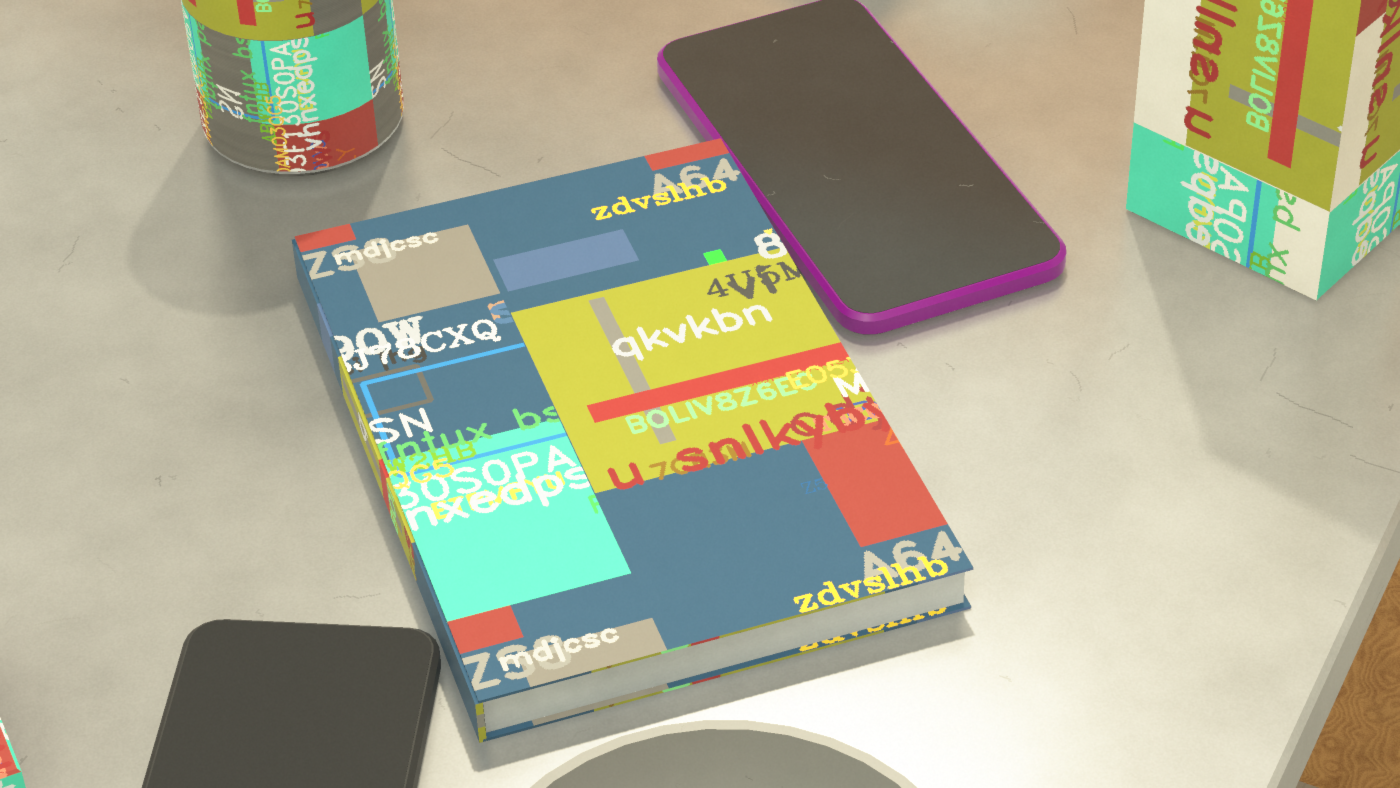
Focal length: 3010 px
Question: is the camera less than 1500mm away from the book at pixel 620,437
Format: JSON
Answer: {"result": true}

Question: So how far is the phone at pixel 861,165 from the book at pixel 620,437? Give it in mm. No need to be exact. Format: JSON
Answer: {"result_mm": 152}

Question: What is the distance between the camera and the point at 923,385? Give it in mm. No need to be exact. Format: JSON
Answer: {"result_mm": 885}

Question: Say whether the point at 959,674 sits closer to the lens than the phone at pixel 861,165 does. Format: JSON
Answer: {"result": true}

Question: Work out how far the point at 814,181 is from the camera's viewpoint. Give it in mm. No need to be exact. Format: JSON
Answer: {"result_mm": 945}

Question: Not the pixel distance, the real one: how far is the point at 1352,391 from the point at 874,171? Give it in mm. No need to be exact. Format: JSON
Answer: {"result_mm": 167}

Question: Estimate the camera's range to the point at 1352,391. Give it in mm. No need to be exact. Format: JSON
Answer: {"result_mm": 879}

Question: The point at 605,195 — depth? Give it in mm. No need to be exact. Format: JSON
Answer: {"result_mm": 930}

